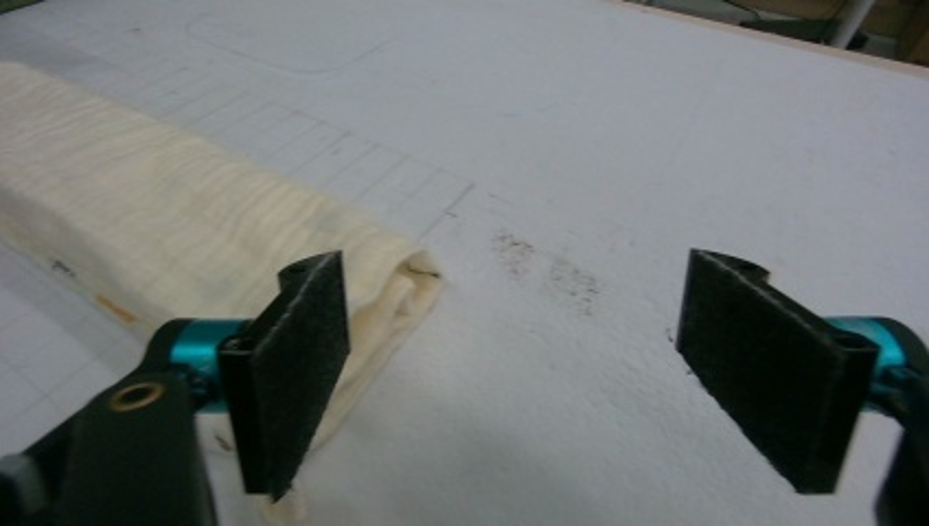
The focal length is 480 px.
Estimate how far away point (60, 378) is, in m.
0.155
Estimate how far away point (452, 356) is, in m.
0.164
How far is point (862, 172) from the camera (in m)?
0.240
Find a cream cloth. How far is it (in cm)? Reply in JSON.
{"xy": [169, 226], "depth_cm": 17.0}
